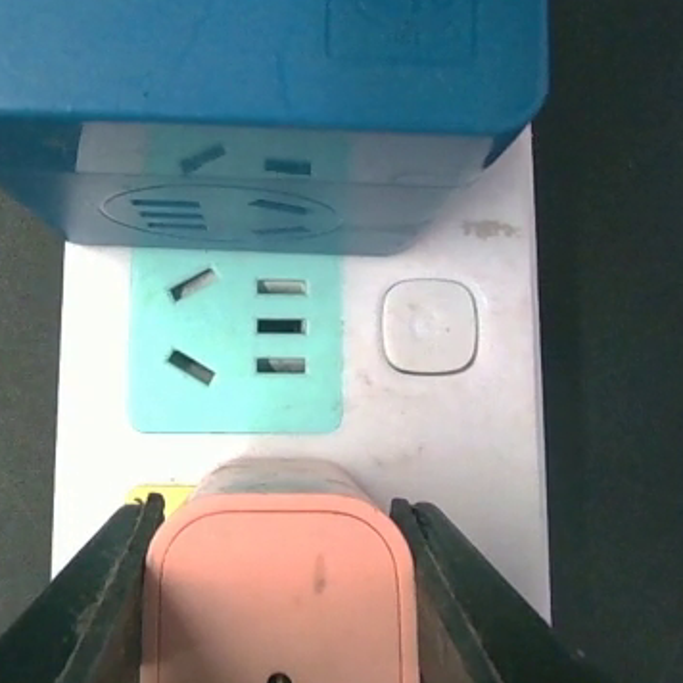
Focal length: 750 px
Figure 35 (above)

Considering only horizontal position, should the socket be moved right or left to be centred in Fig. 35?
Right

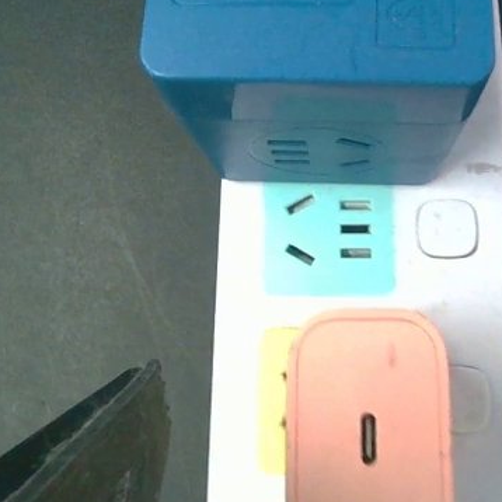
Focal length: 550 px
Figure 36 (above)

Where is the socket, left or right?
Right

